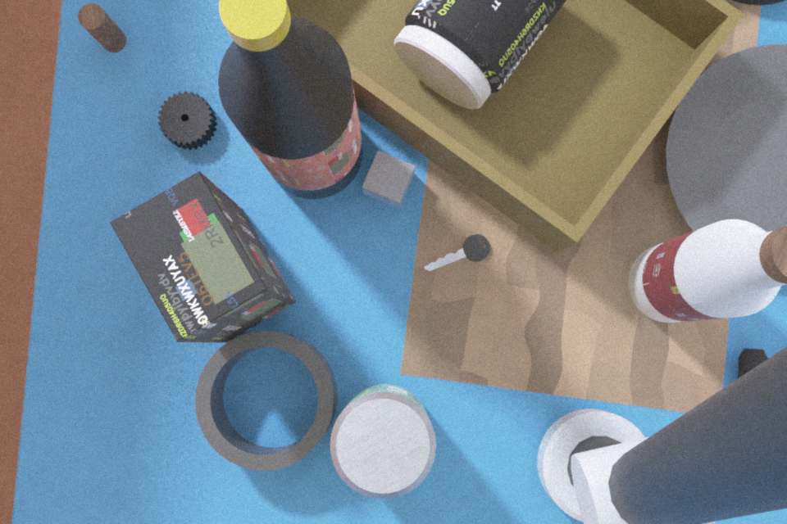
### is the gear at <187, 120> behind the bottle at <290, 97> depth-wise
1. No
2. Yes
2.

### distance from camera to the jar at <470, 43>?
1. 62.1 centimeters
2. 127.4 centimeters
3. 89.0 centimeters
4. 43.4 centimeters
1.

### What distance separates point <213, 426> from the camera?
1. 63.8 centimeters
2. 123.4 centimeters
1.

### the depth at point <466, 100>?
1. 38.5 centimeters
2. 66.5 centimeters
2.

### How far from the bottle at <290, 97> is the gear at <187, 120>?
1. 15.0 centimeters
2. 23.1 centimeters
2.

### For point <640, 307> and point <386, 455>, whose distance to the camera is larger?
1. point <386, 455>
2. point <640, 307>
2.

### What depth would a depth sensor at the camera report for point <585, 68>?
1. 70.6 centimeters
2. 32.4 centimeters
1.

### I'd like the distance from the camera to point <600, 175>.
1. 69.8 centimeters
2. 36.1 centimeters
1.

